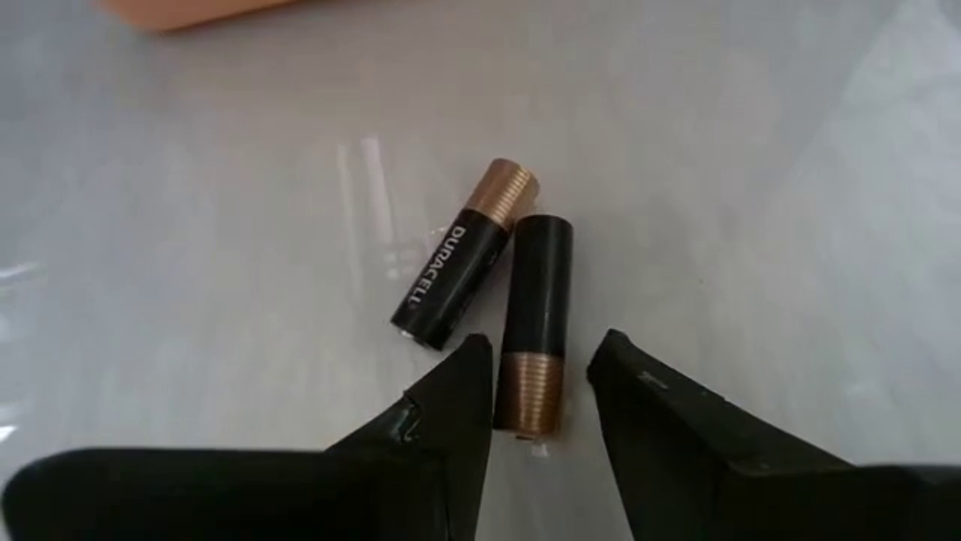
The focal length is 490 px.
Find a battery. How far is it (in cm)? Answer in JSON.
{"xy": [439, 298], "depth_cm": 10.3}
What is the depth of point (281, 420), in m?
0.11
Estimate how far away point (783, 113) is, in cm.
11.7
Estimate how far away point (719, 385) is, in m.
0.10
